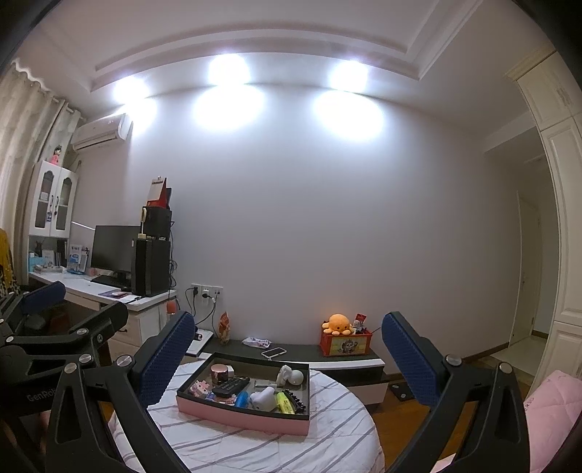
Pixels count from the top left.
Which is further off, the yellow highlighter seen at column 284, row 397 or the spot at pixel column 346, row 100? spot at pixel column 346, row 100
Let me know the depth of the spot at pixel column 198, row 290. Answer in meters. 1.540
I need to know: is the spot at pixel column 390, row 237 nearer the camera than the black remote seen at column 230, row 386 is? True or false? false
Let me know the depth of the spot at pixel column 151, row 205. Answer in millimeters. 1297
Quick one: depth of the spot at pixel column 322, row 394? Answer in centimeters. 48.6
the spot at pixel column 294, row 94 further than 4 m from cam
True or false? false
